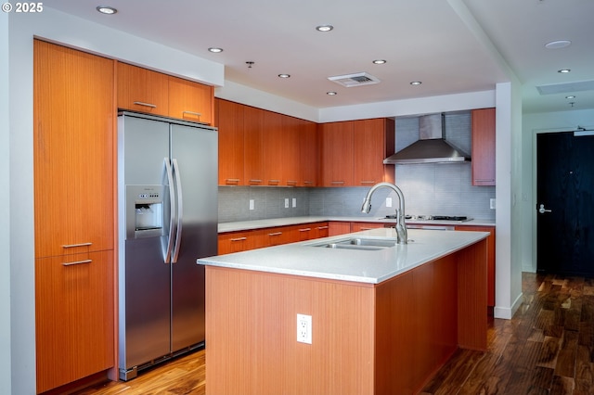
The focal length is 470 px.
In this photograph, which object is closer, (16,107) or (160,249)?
(16,107)

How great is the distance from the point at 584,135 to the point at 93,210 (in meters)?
6.75

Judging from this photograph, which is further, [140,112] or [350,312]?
[140,112]

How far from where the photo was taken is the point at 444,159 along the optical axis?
519 cm

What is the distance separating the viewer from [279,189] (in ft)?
19.2

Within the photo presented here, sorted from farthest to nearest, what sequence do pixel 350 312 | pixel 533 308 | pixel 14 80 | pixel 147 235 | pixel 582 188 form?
pixel 582 188 → pixel 533 308 → pixel 147 235 → pixel 14 80 → pixel 350 312

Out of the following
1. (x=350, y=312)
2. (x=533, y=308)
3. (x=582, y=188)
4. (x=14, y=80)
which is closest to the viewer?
(x=350, y=312)

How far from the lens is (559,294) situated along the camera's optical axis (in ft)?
18.2

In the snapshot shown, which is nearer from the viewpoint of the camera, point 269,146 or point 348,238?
point 348,238

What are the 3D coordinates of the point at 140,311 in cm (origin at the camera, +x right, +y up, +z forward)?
(-107, -78, 317)

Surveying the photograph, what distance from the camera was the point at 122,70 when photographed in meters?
3.15

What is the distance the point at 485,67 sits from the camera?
13.2 feet

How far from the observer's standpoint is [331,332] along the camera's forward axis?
6.63 ft

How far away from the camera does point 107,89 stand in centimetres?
306

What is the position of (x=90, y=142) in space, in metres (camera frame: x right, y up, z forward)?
(-1.31, 0.35, 2.95)

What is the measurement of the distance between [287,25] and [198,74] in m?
1.01

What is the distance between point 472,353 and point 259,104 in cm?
315

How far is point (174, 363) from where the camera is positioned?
339cm

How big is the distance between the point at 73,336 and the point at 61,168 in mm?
1025

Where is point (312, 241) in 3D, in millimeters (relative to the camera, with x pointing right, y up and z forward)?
(101, -289, 3053)

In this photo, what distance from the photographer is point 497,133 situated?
15.4 ft

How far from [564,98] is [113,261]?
18.3 ft

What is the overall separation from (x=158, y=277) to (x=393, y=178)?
140 inches
